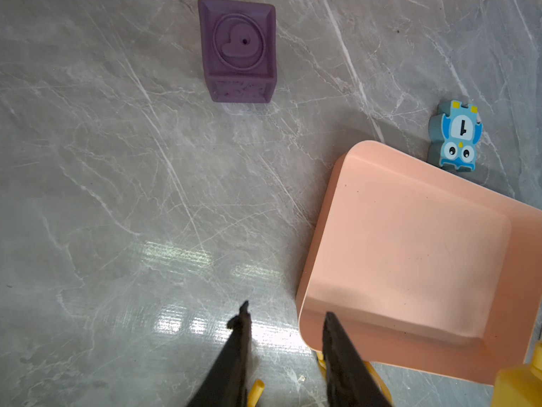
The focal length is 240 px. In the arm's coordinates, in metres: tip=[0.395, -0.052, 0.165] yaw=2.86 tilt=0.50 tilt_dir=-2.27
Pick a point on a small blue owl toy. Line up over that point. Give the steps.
Small blue owl toy: pixel (457, 136)
Where the gripper would land: (258, 242)
Gap right in the picture ~ 0.217 m
Gap up in the picture ~ 0.104 m
Picture right, in the arm's axes = (cos(yaw), sin(yaw)) = (cos(2.86), sin(2.86)) = (-0.961, 0.278)
Picture up, in the arm's axes = (-sin(yaw), cos(yaw)) = (-0.278, -0.961)
Move = gap right * picture right + gap up * picture up = 0.217 * (-0.961, 0.278) + 0.104 * (-0.278, -0.961) = (-0.237, -0.040) m
Goal = tip + move = (0.395, -0.052) + (-0.237, -0.040) = (0.158, -0.092) m
Distance to move = sqrt((-0.237)**2 + (-0.040)**2) = 0.240 m
Lined up before the move (within 0.02 m)? 0.240 >= 0.02, so no
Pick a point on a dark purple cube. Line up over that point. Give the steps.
Dark purple cube: pixel (239, 48)
Where the gripper would land: (258, 242)
Gap right in the picture ~ -0.018 m
Gap up in the picture ~ 0.150 m
Picture right, in the arm's axes = (cos(yaw), sin(yaw)) = (cos(2.86), sin(2.86)) = (-0.961, 0.278)
Picture up, in the arm's axes = (-sin(yaw), cos(yaw)) = (-0.278, -0.961)
Move = gap right * picture right + gap up * picture up = -0.018 * (-0.961, 0.278) + 0.150 * (-0.278, -0.961) = (-0.024, -0.149) m
Goal = tip + move = (0.395, -0.052) + (-0.024, -0.149) = (0.371, -0.201) m
Distance to move = sqrt((-0.024)**2 + (-0.149)**2) = 0.151 m
Lined up before the move (within 0.02 m)? 0.151 >= 0.02, so no
